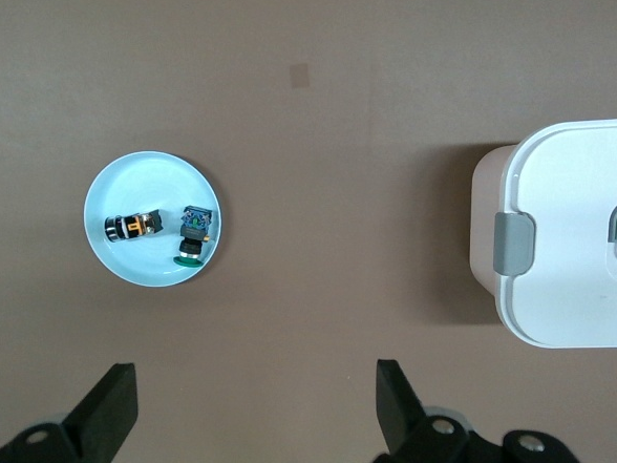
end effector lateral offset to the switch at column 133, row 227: 0.186 m to the left.
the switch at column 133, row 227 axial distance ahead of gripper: 0.364 m.
